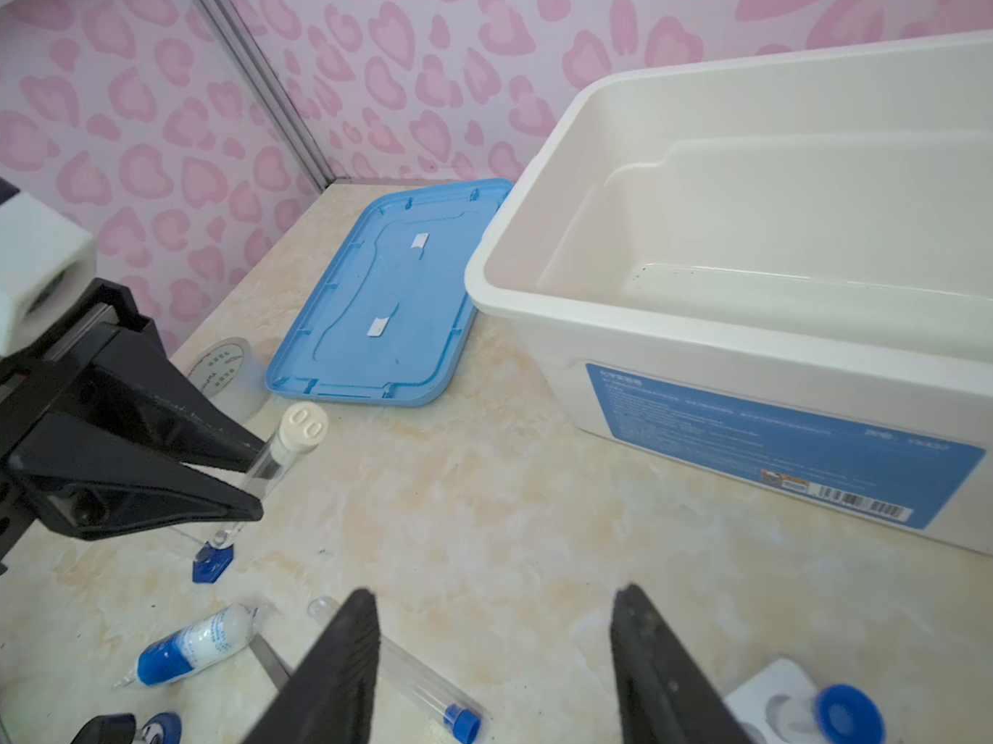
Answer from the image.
Which way should the end effector shift to line up with the blue-capped test tube seen at (x=428, y=690), left or right?
Answer:
left
Forward distance along the tool axis, fingertips to the blue-capped test tube seen at (x=428, y=690)? Measure in cm. Roughly is fine.
Answer:
13
